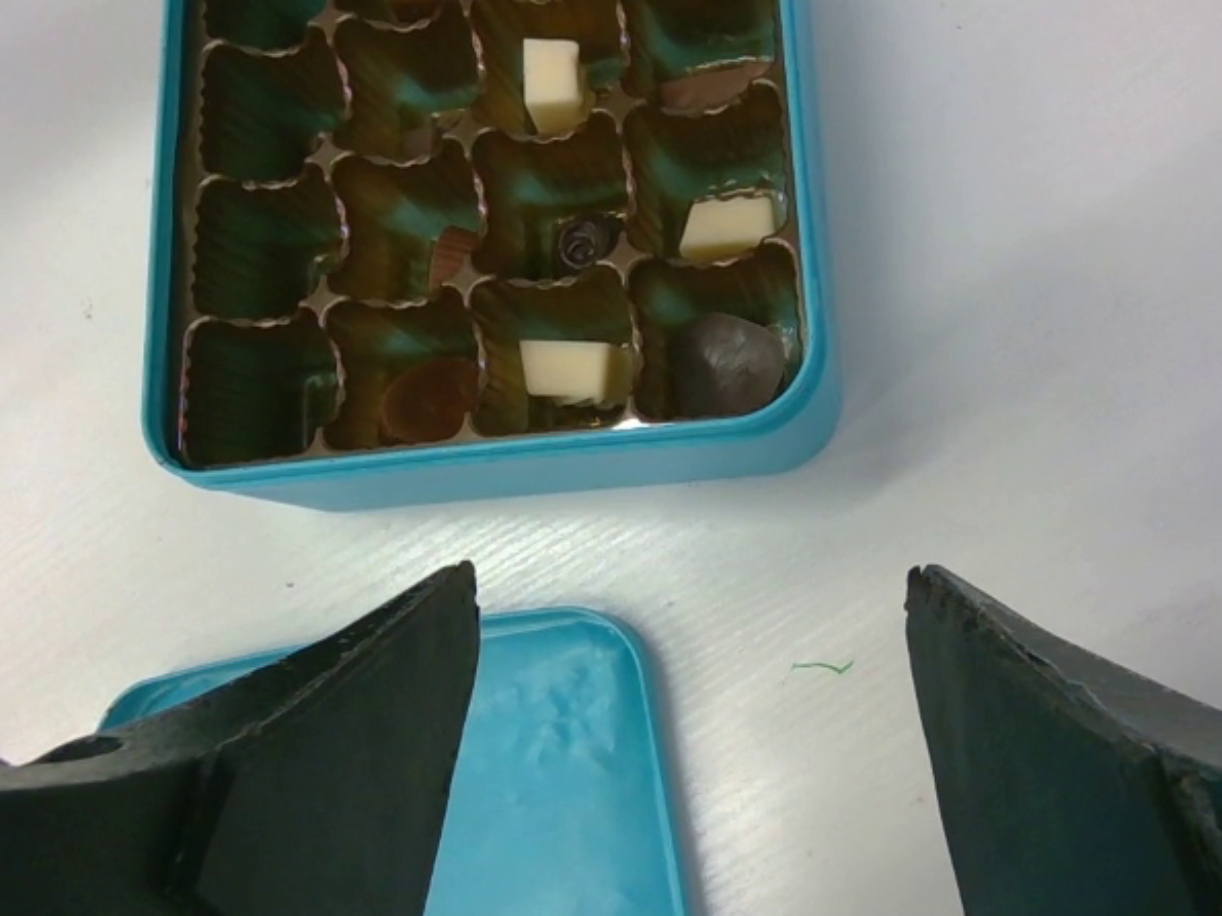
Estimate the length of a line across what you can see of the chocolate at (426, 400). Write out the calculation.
Actual span: about 2.6 cm
Endpoints: (383, 400), (475, 400)
Apparent span = 475 - 383 = 92 px
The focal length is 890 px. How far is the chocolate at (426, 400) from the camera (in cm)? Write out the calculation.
Depth = focal length * actual span / apparent span = 890 * 2.6 / 92 = 25.2 cm
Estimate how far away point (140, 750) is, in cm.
7.3
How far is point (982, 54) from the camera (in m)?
0.262
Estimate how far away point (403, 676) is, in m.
0.110
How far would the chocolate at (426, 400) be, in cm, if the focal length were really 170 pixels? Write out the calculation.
Depth = focal length * actual span / apparent span = 170 * 2.6 / 92 = 4.8 cm
